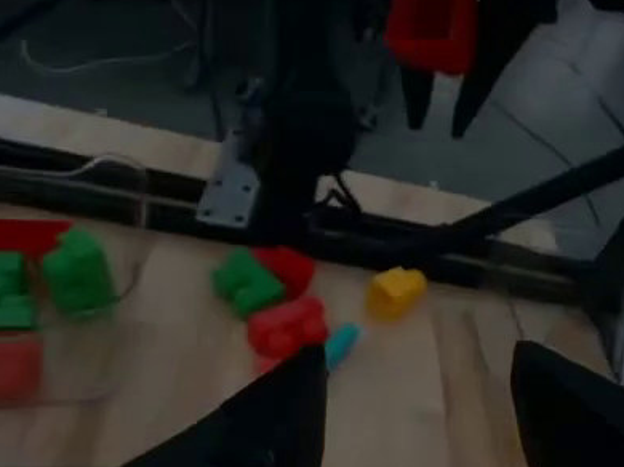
Turning the photo 90 degrees so its right edge becomes the bottom, would the green block located at (76, 267) be below or above the gripper?

above

If you listed the objects in the order a Hebrew reader scans a line, which comes last, the green block located at (76, 267) or the red block located at (288, 325)?

the green block

